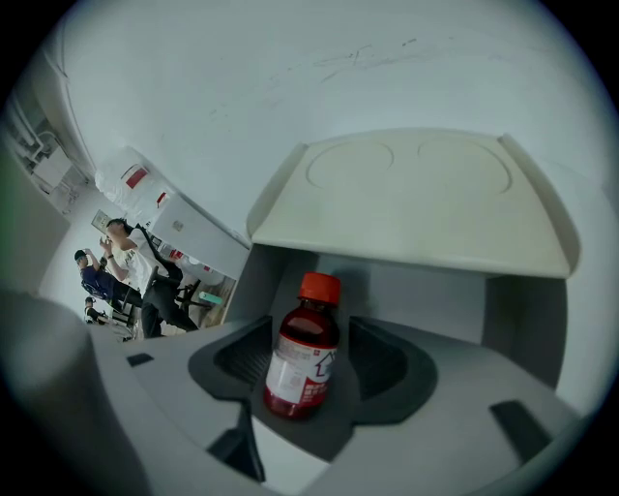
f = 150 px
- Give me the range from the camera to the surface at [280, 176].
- 12.7 centimetres.
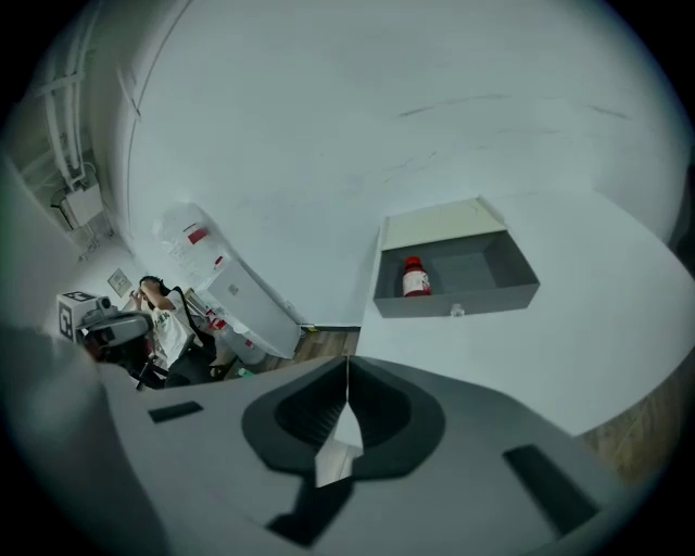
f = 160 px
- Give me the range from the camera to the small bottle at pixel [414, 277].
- 24.7 centimetres.
